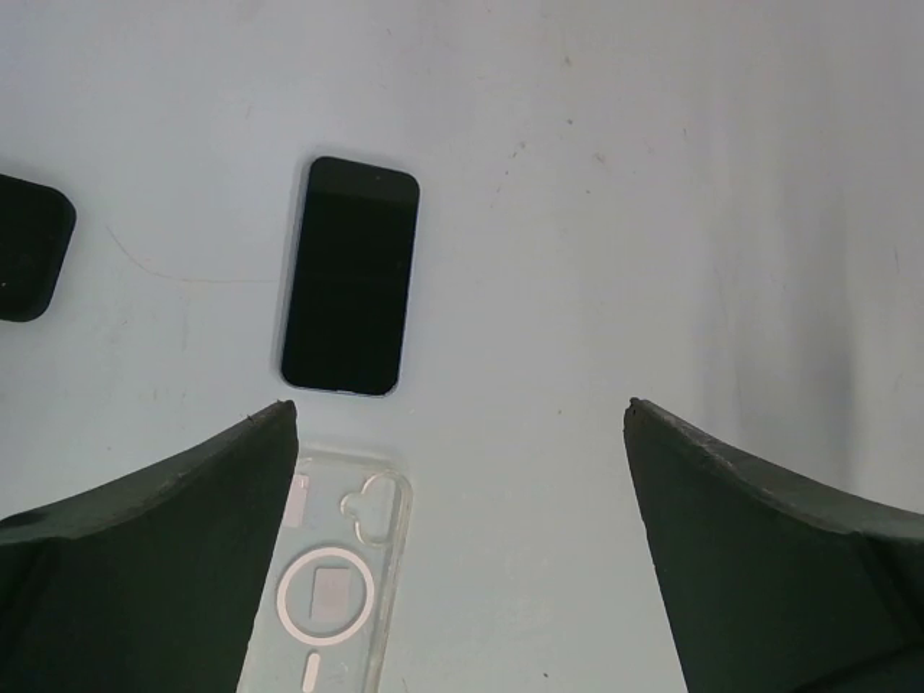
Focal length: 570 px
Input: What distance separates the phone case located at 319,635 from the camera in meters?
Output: Depth: 0.318 m.
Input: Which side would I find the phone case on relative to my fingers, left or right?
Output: Confirmed: left.
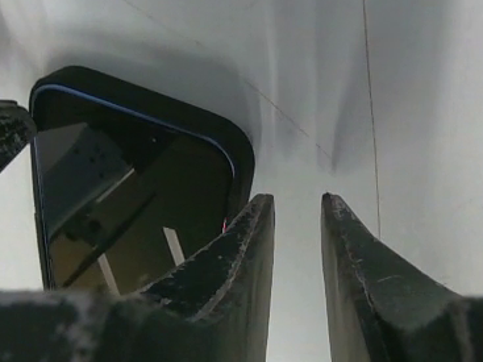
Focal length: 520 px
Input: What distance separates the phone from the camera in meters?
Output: Depth: 0.165 m.
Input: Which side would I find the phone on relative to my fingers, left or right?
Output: Confirmed: left.
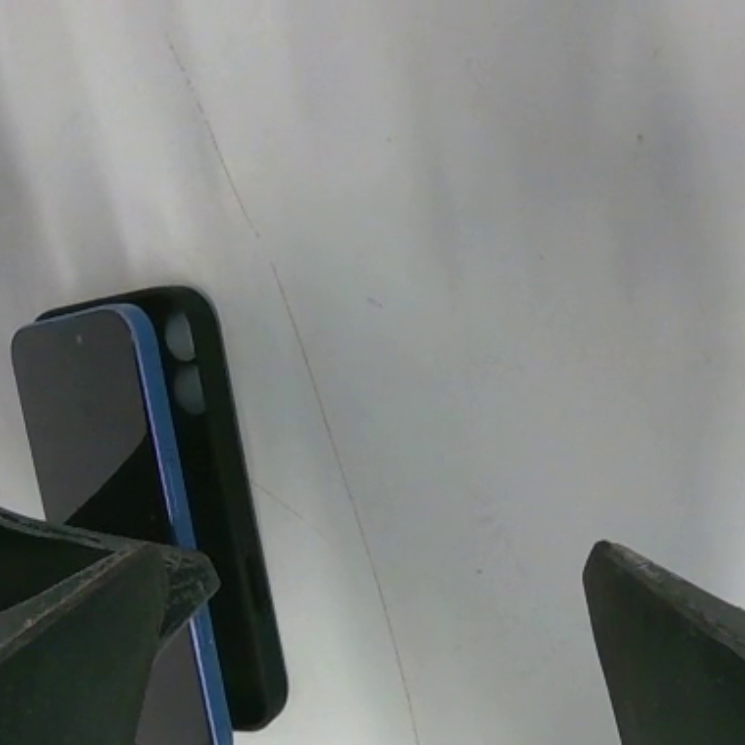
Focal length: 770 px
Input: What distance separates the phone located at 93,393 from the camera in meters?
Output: Depth: 0.249 m.
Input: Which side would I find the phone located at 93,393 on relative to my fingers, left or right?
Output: Confirmed: left.
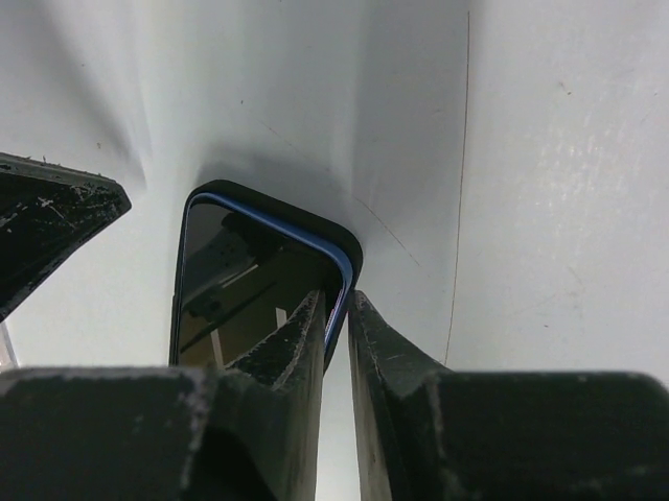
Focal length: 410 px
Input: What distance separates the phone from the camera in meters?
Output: Depth: 0.163 m.
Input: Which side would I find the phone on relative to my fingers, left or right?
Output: Confirmed: left.
